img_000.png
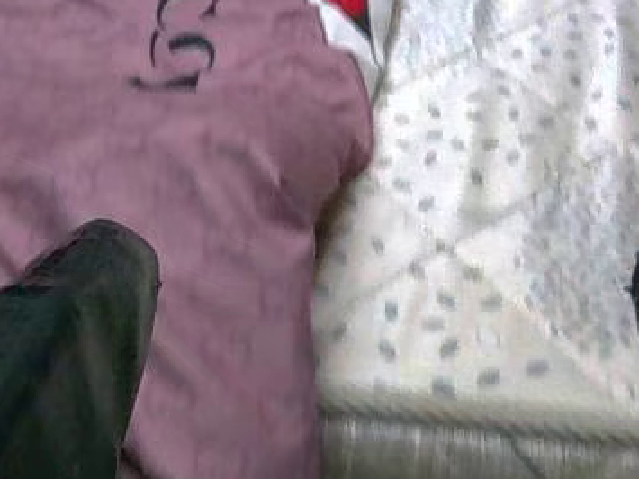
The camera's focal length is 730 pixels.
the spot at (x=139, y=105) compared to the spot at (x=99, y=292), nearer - the spot at (x=99, y=292)
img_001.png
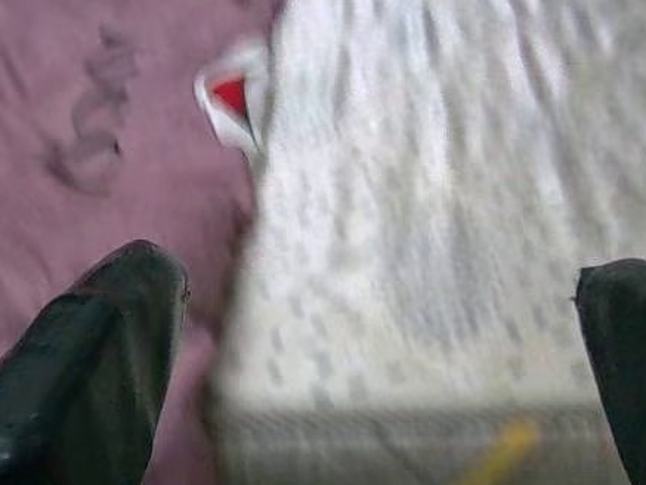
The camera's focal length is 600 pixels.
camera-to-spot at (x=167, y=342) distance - 95mm
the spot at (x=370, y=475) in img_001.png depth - 254mm
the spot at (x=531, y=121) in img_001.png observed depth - 398mm
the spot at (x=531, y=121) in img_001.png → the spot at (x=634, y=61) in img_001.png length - 118mm
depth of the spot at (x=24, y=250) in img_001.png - 308mm
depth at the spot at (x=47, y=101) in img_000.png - 314mm
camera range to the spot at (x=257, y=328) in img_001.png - 290mm
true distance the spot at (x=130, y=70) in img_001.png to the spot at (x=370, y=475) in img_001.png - 310mm
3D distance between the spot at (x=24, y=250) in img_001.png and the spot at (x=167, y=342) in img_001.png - 249mm
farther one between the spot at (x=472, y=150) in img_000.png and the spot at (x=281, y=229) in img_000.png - the spot at (x=472, y=150) in img_000.png
